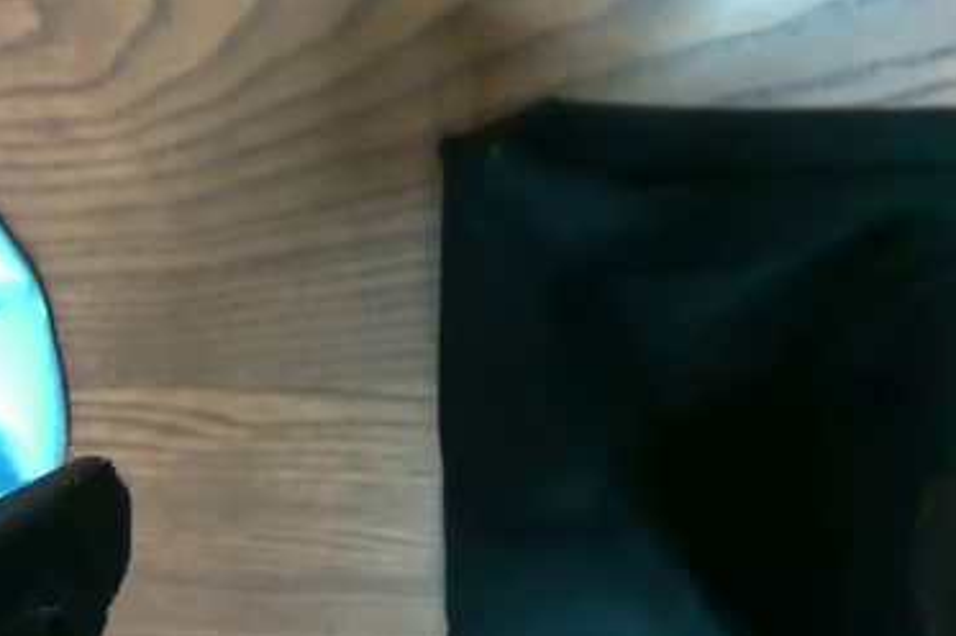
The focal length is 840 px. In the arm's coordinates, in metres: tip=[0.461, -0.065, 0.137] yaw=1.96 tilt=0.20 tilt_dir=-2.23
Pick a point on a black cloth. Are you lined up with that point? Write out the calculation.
Black cloth: at (795, 309)
Spot straight below the gripper: (575, 193)
Offset right in the image: about 0.062 m
Offset up in the image: about -0.032 m
Image right, in the arm's axes = (cos(yaw), sin(yaw)) = (cos(1.96), sin(1.96)) = (-0.379, 0.925)
Image up, in the arm's axes = (-sin(yaw), cos(yaw)) = (-0.925, -0.379)
Move = offset right * image right + offset up * image up = 0.062 * (-0.379, 0.925) + (-0.032) * (-0.925, -0.379) = (0.006, 0.069) m
Goal = tip + move = (0.461, -0.065) + (0.006, 0.069) = (0.467, 0.004) m
Distance to move = sqrt(0.006^2 + 0.069^2) = 0.069 m
Lined up (within 0.02 m)? 0.069 >= 0.02, so no
